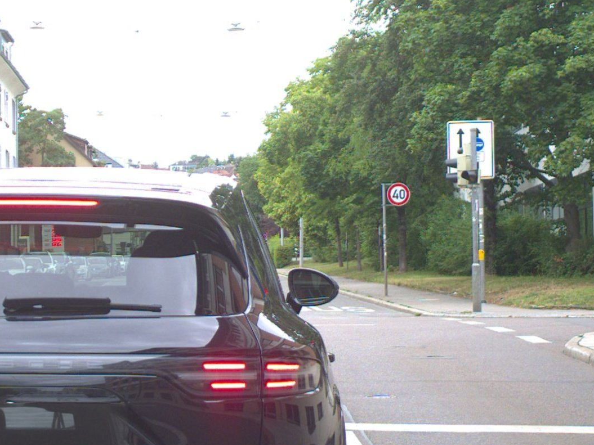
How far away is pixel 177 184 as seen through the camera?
6702mm

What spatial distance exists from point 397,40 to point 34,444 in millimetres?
50828

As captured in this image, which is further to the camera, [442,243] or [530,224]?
[442,243]

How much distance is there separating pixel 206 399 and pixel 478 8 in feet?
139

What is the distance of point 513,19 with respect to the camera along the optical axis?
4373cm

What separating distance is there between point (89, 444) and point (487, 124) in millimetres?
36826

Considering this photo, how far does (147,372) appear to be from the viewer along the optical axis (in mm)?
5469

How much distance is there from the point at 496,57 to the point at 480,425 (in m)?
30.3

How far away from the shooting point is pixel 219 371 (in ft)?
17.7

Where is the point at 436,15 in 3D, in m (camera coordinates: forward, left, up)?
(44.87, -3.22, 4.77)

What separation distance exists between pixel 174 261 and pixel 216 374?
333 millimetres

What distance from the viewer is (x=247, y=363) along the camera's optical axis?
5.42 m

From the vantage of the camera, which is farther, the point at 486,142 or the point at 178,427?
the point at 486,142

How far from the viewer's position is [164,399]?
5315 mm

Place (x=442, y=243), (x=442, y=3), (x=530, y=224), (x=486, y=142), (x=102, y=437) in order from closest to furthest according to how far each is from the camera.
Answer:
(x=102, y=437) → (x=486, y=142) → (x=442, y=3) → (x=530, y=224) → (x=442, y=243)

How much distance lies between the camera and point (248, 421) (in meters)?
5.40

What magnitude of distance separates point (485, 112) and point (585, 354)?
22.1m

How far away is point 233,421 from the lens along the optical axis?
17.6 feet

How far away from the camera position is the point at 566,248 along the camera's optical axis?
179ft

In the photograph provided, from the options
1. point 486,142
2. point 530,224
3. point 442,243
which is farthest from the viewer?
point 442,243

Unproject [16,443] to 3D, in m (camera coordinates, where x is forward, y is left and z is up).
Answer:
(5.32, 0.78, -0.61)

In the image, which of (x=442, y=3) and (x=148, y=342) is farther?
(x=442, y=3)

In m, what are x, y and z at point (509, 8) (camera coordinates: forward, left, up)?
(43.77, -4.80, 4.80)
